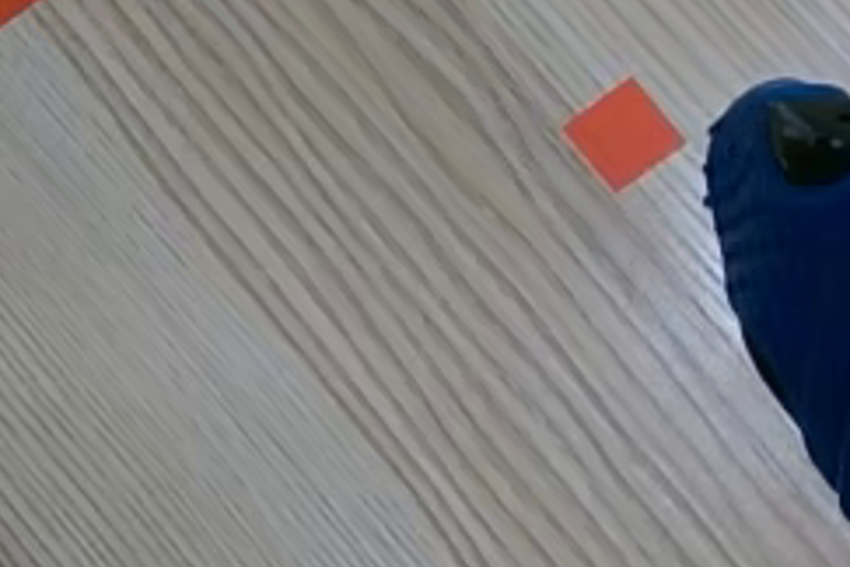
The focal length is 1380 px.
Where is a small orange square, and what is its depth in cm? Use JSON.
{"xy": [617, 134], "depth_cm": 30.7}
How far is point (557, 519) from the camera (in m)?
0.28
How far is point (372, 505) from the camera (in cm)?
28.2
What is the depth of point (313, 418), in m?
0.29
